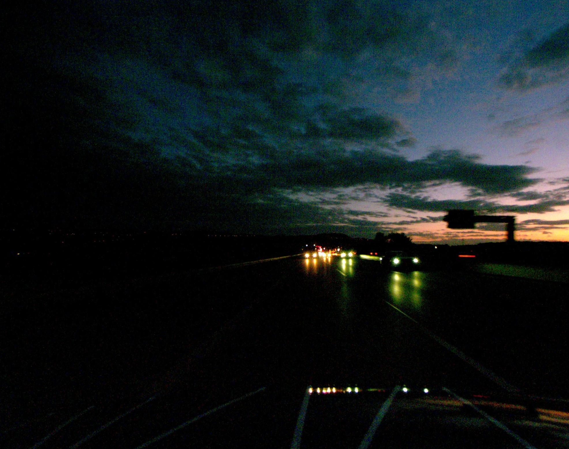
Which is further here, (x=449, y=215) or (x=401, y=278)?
(x=449, y=215)

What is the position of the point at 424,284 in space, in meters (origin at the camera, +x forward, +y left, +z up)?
(11.30, -6.48, -2.78)

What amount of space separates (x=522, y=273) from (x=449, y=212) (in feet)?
103

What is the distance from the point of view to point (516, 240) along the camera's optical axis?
37.3 m

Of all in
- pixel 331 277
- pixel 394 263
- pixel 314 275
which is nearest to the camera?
pixel 331 277

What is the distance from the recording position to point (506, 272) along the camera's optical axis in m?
12.3

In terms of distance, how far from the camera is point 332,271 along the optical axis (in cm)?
2013

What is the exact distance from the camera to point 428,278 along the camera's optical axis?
1320cm

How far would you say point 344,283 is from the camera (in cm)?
1283

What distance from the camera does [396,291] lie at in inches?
382

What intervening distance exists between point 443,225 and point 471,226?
4012mm

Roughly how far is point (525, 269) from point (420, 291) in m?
6.36

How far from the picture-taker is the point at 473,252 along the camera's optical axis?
3523 cm

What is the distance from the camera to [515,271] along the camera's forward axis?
11.8m

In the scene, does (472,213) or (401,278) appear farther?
(472,213)

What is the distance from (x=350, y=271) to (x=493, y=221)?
1324 inches

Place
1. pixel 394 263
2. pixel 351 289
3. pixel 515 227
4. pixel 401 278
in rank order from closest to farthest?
pixel 351 289
pixel 401 278
pixel 394 263
pixel 515 227

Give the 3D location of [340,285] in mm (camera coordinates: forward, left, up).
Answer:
(12022, -2714, -2943)

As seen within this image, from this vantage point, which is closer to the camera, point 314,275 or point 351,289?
point 351,289

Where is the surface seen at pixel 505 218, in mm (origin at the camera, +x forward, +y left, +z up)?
(37969, -34506, 1049)

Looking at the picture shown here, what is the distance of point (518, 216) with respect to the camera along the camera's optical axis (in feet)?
124

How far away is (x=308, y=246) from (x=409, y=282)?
52.4 m

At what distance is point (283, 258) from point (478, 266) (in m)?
39.2
